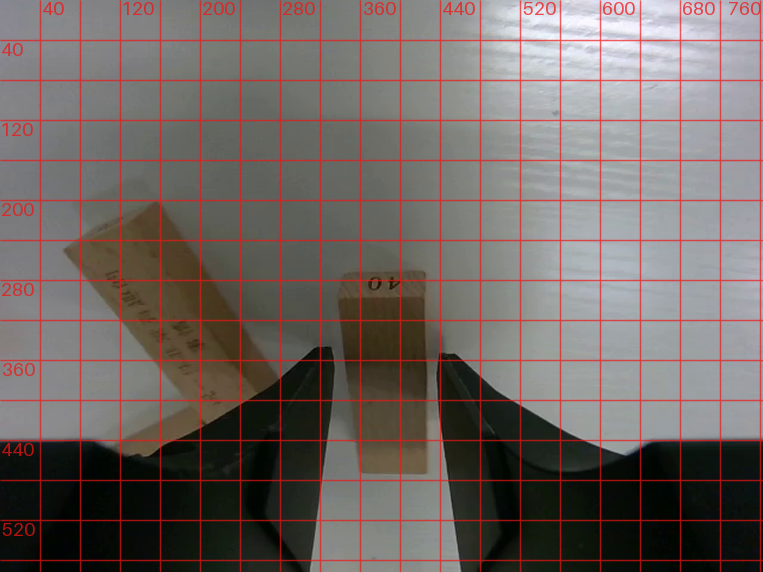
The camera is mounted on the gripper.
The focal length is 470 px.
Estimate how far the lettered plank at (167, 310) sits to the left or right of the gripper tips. 0.062 m left
